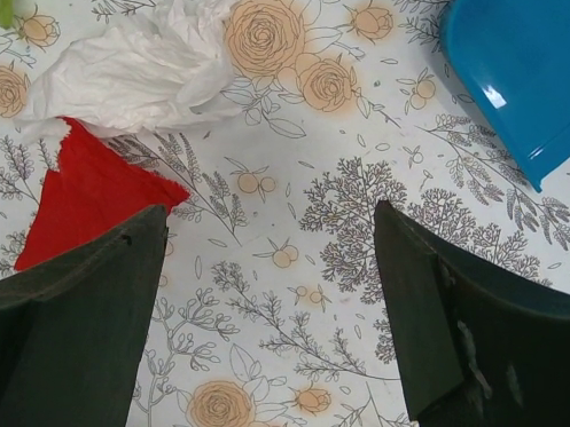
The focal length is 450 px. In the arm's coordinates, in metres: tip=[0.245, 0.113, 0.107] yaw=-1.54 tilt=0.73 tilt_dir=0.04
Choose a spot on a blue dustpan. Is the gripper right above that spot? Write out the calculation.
Blue dustpan: pixel (540, 29)
Where the gripper would land: (273, 166)
Error right in the picture ≈ 0.136 m
Error up in the picture ≈ 0.073 m
Picture right, in the arm's axes = (cos(yaw), sin(yaw)) = (cos(-1.54), sin(-1.54)) = (0.031, -1.000)
Picture up, in the arm's axes = (-sin(yaw), cos(yaw)) = (1.000, 0.031)
Move = error right × picture right + error up × picture up = 0.136 × (0.031, -1.000) + 0.073 × (1.000, 0.031) = (0.077, -0.134) m
Target = tip + move = (0.245, 0.113) + (0.077, -0.134) = (0.322, -0.021) m
Distance to move = √(0.077² + (-0.134)²) = 0.155 m
Lined up (within 0.02 m)? 0.155 ≥ 0.02, so no
